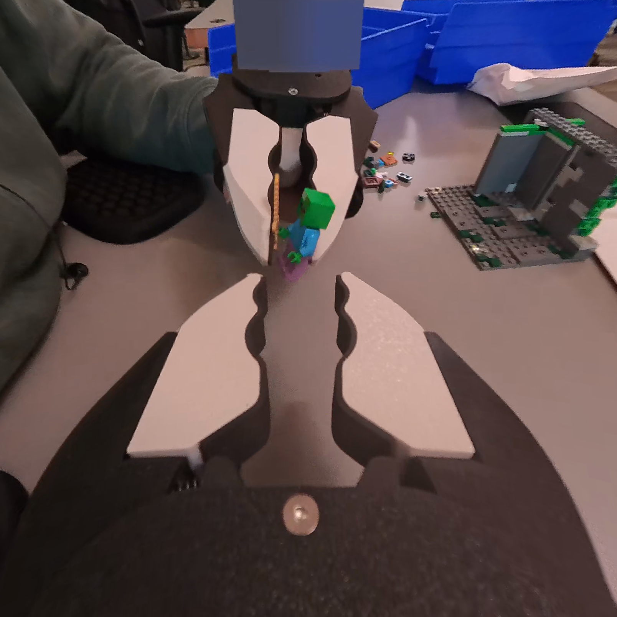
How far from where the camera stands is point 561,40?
0.494 metres

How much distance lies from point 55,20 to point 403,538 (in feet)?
1.490

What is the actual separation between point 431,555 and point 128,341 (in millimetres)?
232

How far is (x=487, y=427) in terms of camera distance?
6.9 cm

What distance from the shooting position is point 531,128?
10.82 inches

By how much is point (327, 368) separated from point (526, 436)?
0.149 m

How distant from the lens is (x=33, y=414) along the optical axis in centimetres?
19.1

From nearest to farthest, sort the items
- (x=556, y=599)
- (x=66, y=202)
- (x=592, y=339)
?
(x=556, y=599)
(x=592, y=339)
(x=66, y=202)

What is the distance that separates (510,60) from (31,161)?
0.688m

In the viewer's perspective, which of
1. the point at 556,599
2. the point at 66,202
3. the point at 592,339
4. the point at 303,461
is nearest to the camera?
the point at 556,599

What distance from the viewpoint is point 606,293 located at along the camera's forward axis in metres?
0.252

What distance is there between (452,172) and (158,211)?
0.337 meters

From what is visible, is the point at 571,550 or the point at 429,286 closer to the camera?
the point at 571,550

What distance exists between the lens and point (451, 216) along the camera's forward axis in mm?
307

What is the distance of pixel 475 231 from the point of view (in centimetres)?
29.4

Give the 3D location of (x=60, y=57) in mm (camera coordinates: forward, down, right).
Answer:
(281, -241, -238)

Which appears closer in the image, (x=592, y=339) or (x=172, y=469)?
(x=172, y=469)

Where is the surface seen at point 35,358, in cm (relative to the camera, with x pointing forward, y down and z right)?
(21.5, 3.5, -19.3)

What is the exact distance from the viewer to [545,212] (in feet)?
0.950

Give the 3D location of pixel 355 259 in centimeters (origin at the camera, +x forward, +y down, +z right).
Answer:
(27.9, -4.6, 4.2)

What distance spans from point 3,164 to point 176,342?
0.259 metres

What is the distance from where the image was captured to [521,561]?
0.047m

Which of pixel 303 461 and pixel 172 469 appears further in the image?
pixel 303 461
